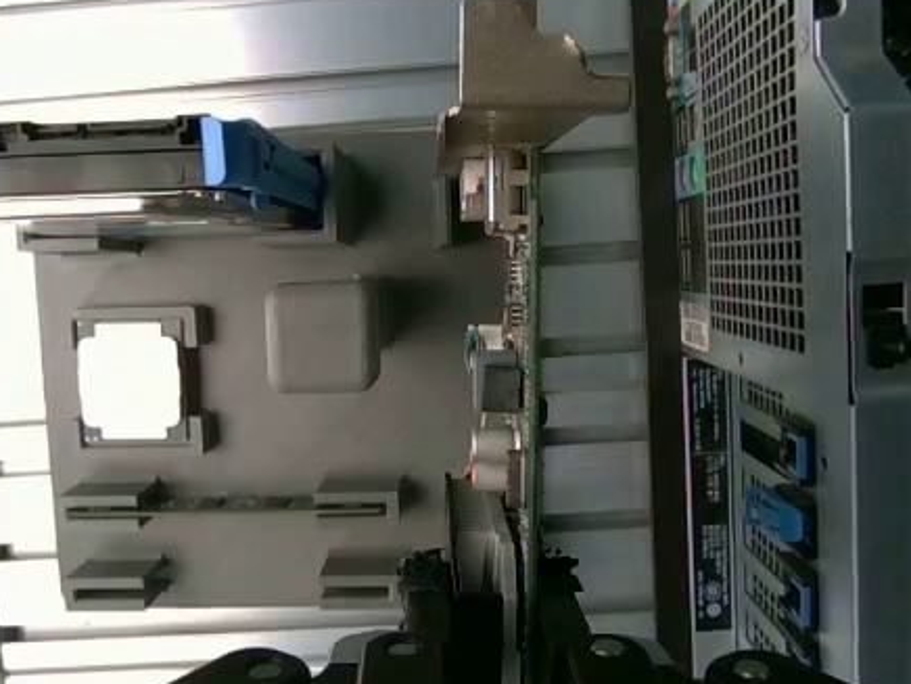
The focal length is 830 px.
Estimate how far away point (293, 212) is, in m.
0.291
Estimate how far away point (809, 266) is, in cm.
20.9
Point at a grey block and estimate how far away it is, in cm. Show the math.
Position in the image: (322, 325)
Endpoints: (266, 335), (379, 335)
Apparent size = 379 - 266 = 113 px
Actual size ≈ 3.0 cm
Depth = focal length · actual size / apparent size = 830 · 3.0 / 113 = 22.0 cm
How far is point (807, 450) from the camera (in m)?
0.214
